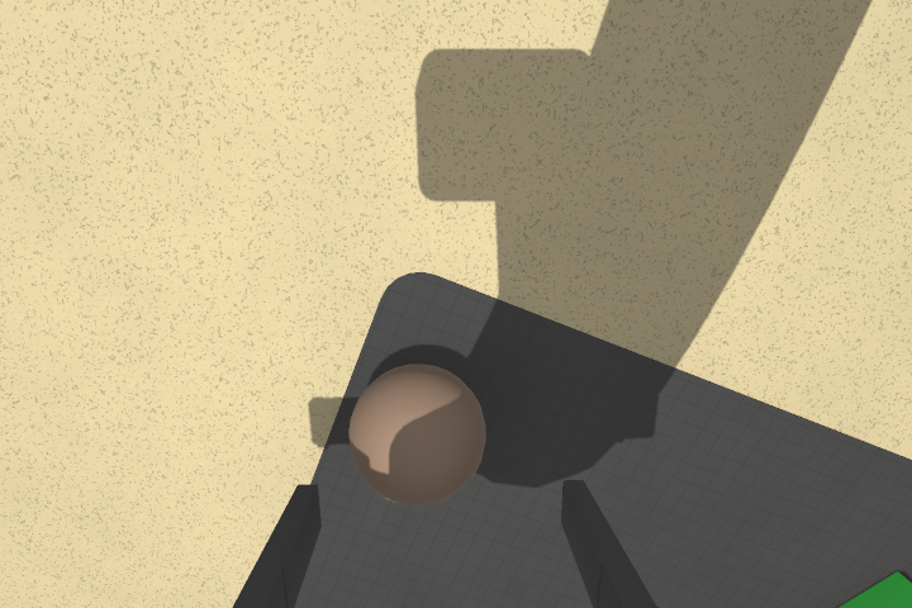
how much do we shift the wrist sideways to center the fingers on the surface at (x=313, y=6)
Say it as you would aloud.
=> left four centimetres
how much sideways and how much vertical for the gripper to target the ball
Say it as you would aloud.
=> left one centimetre, up two centimetres
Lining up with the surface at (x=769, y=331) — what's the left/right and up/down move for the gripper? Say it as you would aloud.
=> right thirteen centimetres, up four centimetres
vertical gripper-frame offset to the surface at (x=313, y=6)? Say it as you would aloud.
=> up sixteen centimetres
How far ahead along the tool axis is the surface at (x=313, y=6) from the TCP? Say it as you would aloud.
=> five centimetres
